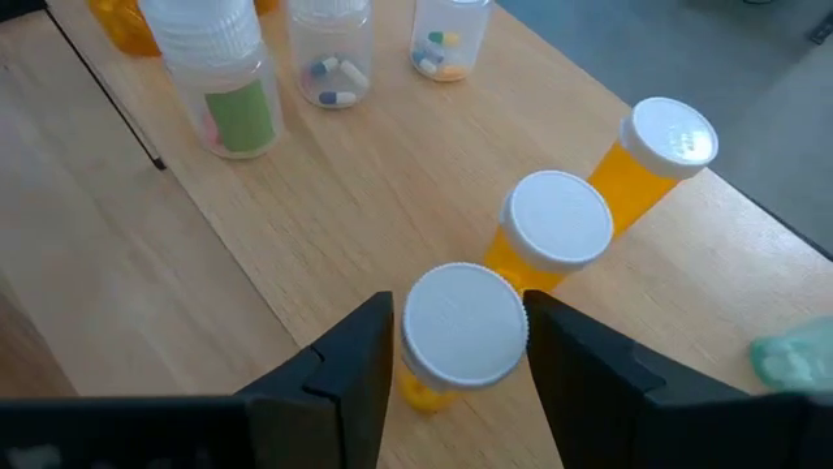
If an outpainting tool extended the scene outward past the white cap at pixel [464, 319], away from the small cylindrical medicine bottle at pixel [331, 24], which border would grow, left or right?
Answer:
right
On a slide of this picture viewed from its printed side, which way from the small cylindrical medicine bottle at pixel [331, 24] is the white cap at pixel [464, 319], left or right?
Answer:
right
Would a stick that only spans the distance from the camera to the small cylindrical medicine bottle at pixel [331, 24] be long enough to touch the white cap at pixel [464, 319] from the camera?
Answer:
yes
If you slide a card upward over the picture from the bottom, which of the small cylindrical medicine bottle at pixel [331, 24] or the white cap at pixel [464, 319] disappears later?
Answer:
the small cylindrical medicine bottle
